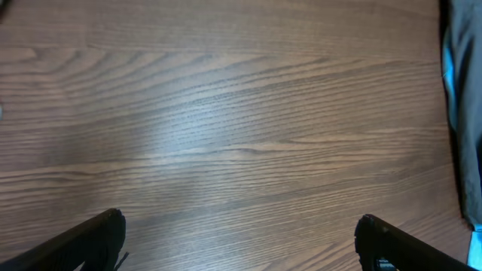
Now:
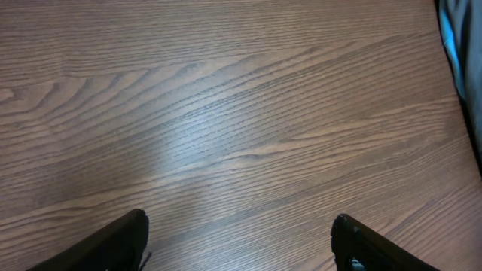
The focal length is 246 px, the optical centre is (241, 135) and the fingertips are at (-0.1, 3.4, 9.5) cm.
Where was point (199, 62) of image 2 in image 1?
[215, 55]
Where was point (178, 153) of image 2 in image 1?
[183, 137]
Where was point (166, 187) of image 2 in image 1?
[166, 167]
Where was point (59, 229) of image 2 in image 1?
[60, 190]
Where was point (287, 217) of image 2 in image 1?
[274, 214]
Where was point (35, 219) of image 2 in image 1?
[38, 177]
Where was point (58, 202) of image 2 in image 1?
[62, 164]
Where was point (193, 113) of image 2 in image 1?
[201, 101]
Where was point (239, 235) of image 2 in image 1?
[227, 223]
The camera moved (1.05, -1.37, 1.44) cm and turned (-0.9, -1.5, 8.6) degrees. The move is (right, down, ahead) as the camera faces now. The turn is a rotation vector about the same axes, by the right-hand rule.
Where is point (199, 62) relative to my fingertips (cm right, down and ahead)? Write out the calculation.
Match in image 1: (215, 55)
Lens distortion: small
With the camera's turn undone = (215, 55) rotated by (0.9, 1.5, -8.6) degrees = (209, 55)
Shift in x = 209 − 199 = 10 px
Pixels from centre = 209 − 241 = -32 px
Depth = (focal length × move right − pixels from centre × move ahead) ÷ shift = (246 × 1.05 − (-32) × 1.44) ÷ 10 = (258.3 − (-46.08)) ÷ 10 = 304.38 ÷ 10 = 30.4 cm
Right of the camera = (x − centre x) × depth ÷ focal length = (199 − 241) × 30.4 ÷ 246 = -5.2 cm
Down from the camera = (y − centre y) × depth ÷ focal length = (62 − 135) × 30.4 ÷ 246 = -9.0 cm
Offset = (right, down, depth) − fingertips = (-5.2, -9.0, 30.4) − (-0.1, 3.4, 9.5) = (-5.1, -12.4, 20.9) cm
If I closed now, would that point be between the fingertips? no
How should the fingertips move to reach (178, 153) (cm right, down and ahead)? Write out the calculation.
Match in image 1: (183, 137)
Lens distortion: small
With the camera's turn undone = (183, 137) rotated by (0.9, 1.5, -8.6) degrees = (190, 141)
Shift in x = 190 − 178 = 12 px
Pixels from centre = 190 − 241 = -51 px
Depth = (focal length × move right − pixels from centre × move ahead) ÷ shift = (246 × 1.05 − (-51) × 1.44) ÷ 12 = (258.3 − (-73.44)) ÷ 12 = 331.74 ÷ 12 = 27.6 cm
Right of the camera = (x − centre x) × depth ÷ focal length = (178 − 241) × 27.6 ÷ 246 = -7.1 cm
Down from the camera = (y − centre y) × depth ÷ focal length = (153 − 135) × 27.6 ÷ 246 = 2.0 cm
Offset = (right, down, depth) − fingertips = (-7.1, 2.0, 27.6) − (-0.1, 3.4, 9.5) = (-7.0, -1.4, 18.1) cm
If I closed now, would that point be between the fingertips? no
